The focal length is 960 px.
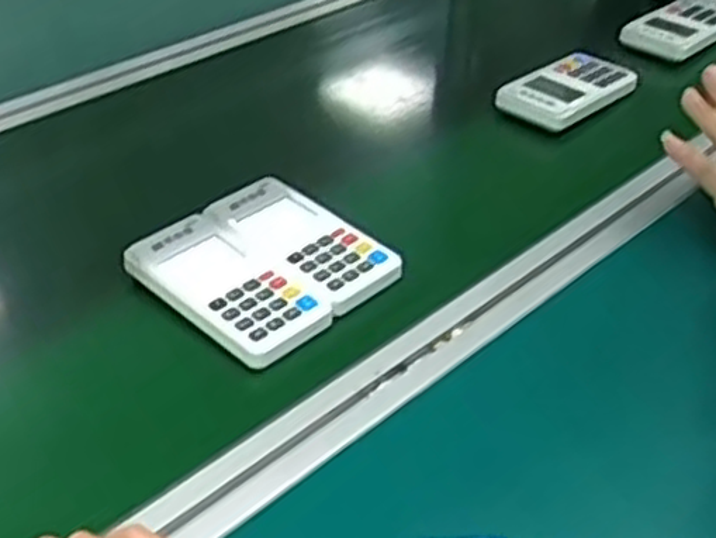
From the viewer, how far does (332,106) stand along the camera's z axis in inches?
61.06

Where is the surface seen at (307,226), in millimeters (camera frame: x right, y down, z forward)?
(-36, -30, 675)

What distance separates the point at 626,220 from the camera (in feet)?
2.316

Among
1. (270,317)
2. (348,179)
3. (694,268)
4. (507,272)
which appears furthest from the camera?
(348,179)

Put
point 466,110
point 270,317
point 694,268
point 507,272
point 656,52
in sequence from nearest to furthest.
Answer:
point 270,317 < point 694,268 < point 507,272 < point 656,52 < point 466,110

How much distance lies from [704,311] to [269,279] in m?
0.286

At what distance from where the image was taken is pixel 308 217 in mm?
683

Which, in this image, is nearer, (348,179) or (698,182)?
(698,182)

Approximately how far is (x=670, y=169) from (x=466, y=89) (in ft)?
1.881

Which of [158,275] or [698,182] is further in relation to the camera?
[698,182]

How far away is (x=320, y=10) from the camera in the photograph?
130.5 cm

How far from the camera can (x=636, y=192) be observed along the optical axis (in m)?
0.745

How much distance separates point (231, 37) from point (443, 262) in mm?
522

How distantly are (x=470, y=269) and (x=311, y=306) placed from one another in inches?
41.47

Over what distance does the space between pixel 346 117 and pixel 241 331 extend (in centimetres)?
102.3

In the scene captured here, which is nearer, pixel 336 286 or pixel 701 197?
pixel 336 286

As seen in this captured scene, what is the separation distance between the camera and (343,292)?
2.052 feet

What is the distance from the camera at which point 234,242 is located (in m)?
0.653

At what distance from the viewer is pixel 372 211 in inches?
64.94

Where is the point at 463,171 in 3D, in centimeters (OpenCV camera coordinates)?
(15.2, -14.1, 139.9)

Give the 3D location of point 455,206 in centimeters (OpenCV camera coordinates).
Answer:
(15.0, -9.7, 149.5)

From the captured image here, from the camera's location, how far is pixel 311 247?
2.141 ft

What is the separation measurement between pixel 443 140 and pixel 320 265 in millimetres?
771
